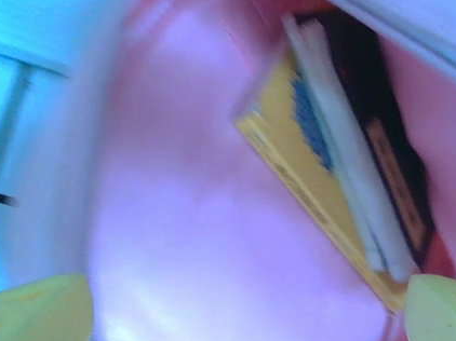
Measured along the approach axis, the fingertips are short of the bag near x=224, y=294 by 106 mm.
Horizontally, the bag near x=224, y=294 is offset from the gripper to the left.
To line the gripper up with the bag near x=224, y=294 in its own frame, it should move 12 mm to the left and 111 mm down.
